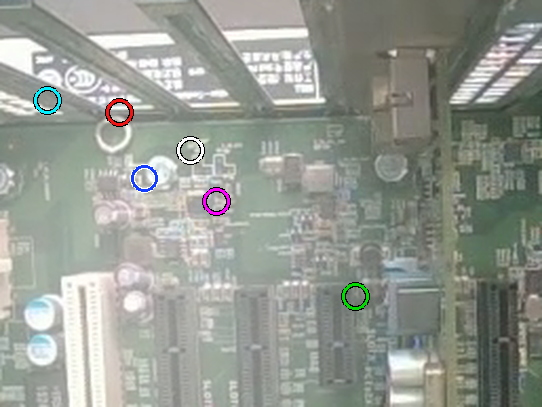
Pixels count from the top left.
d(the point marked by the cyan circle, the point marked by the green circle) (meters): 0.086
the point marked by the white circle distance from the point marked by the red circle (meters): 0.020
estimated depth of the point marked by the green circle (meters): 0.211
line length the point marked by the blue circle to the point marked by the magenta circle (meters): 0.019
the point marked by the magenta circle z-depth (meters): 0.216
